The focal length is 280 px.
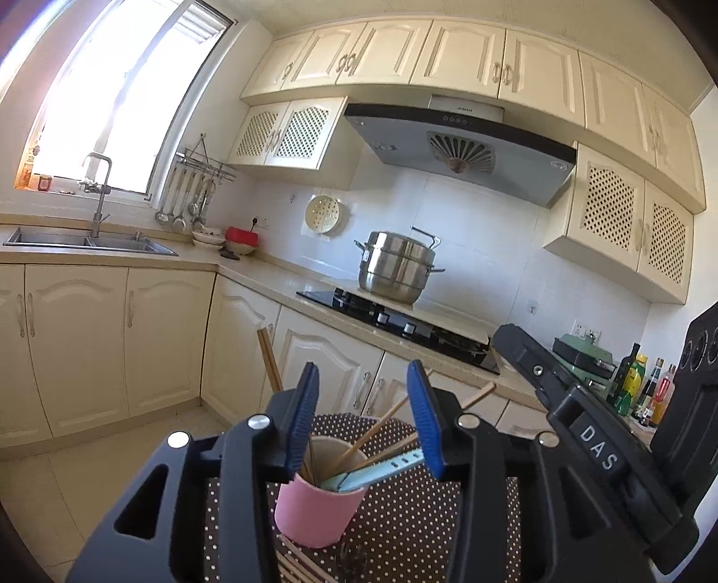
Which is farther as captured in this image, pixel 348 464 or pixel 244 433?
pixel 348 464

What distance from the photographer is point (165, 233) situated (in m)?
1.265

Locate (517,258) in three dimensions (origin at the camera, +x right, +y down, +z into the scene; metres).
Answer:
(0.754, -0.204, 1.174)

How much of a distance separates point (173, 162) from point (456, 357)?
1703 mm

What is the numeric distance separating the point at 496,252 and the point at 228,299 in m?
1.251

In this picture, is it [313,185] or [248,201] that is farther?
[248,201]

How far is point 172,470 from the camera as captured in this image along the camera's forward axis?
5.1cm

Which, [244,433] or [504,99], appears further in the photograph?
[504,99]

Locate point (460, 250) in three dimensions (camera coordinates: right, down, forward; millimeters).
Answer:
(485, -245, 1285)

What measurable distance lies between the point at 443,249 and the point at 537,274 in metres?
0.493

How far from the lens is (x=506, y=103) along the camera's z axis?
77.2 centimetres

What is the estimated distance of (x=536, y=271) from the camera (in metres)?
1.138

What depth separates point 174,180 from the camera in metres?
1.212

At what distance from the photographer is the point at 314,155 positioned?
1.221 m

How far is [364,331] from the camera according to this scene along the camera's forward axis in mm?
850

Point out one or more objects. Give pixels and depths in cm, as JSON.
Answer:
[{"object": "light blue utensil", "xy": [377, 471], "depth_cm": 20.8}, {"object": "pink cup", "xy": [319, 516], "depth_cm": 19.2}, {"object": "brown dotted tablecloth", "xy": [395, 520], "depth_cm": 27.0}]

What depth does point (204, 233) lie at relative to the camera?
1.427m

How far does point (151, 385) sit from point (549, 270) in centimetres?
192.1
